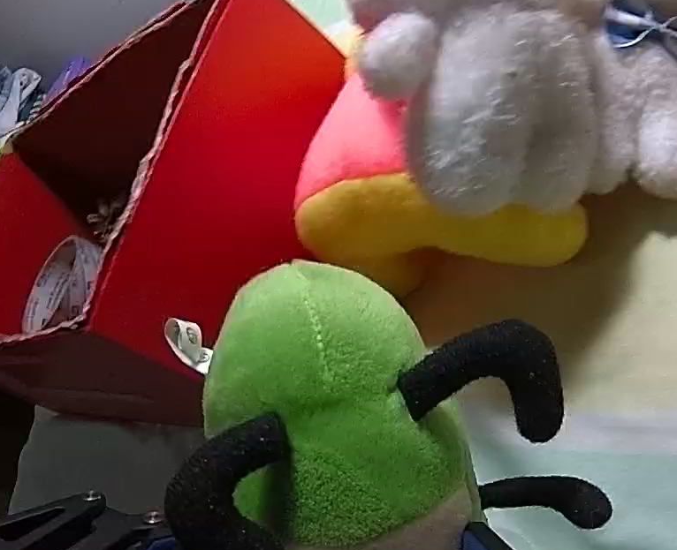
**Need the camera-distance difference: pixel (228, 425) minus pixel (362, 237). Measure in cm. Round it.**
Looks like -12 cm.

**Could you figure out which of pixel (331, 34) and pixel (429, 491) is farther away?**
Pixel (331, 34) is further.

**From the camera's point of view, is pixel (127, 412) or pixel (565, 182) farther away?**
Pixel (127, 412).

